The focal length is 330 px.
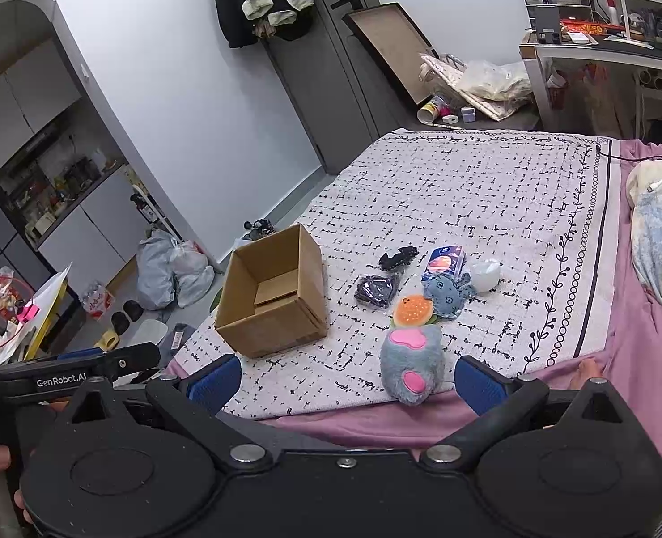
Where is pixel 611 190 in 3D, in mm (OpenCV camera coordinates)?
(513, -149, 440)

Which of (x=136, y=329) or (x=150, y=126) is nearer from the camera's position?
(x=150, y=126)

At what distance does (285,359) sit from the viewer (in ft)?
1.688

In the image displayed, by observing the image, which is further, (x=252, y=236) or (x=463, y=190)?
(x=252, y=236)

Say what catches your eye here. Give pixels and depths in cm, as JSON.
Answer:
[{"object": "blue plush", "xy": [447, 295], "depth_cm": 41.9}, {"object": "white ball", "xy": [485, 275], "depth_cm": 40.0}, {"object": "blue packet", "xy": [444, 261], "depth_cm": 46.8}, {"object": "burger plush", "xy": [412, 311], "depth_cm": 42.4}]

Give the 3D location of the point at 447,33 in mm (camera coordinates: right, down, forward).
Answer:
(438, -916, 998)

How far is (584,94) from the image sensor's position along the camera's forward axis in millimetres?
707

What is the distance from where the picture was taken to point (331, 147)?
75.08 inches

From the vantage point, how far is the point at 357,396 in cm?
38.9

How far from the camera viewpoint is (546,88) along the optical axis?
659 mm

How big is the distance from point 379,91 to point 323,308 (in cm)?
128.3

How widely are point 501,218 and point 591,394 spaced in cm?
50.3

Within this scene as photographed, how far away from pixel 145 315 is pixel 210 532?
2.040 m

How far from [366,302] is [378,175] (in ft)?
1.325

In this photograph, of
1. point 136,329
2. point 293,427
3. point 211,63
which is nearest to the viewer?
point 293,427

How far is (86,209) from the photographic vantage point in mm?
2001

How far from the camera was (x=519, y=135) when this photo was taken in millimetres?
661

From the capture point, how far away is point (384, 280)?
51.3 centimetres
